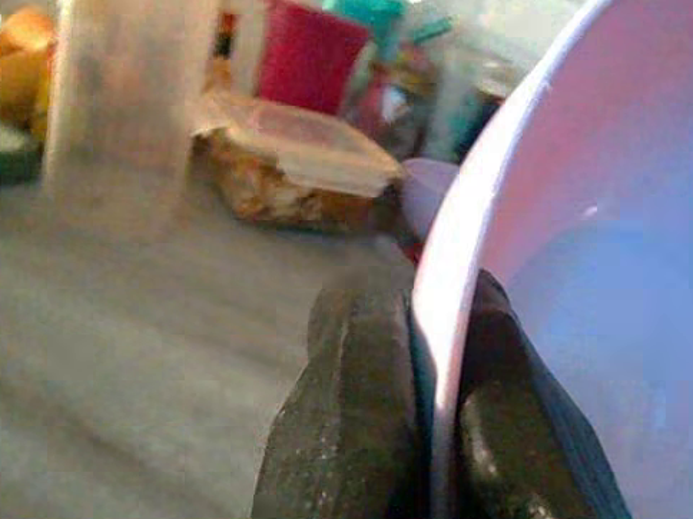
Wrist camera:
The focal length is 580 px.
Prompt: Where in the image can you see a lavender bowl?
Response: 656,280

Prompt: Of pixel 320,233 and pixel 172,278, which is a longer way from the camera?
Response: pixel 320,233

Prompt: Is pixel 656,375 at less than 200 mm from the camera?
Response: Yes.

